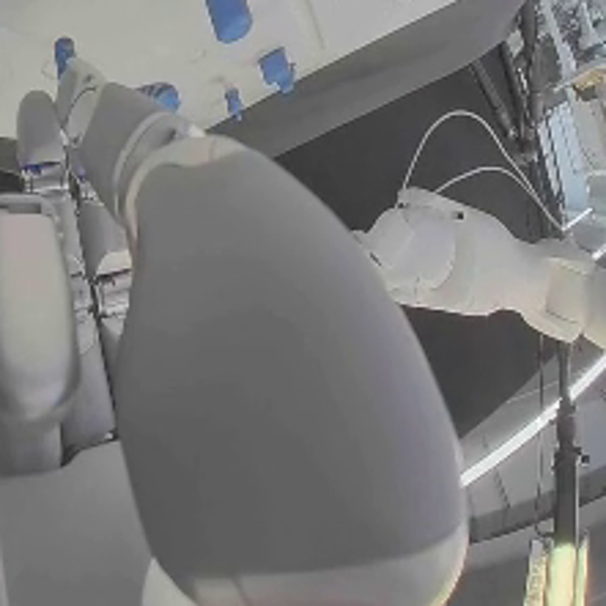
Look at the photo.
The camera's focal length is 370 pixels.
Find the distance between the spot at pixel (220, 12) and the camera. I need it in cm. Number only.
12.2
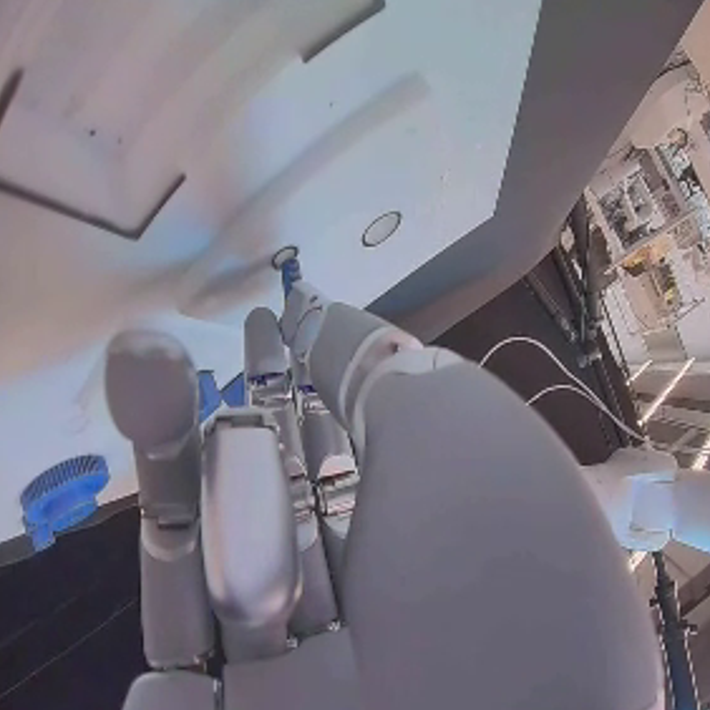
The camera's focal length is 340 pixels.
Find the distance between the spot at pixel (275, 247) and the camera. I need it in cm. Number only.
13.7
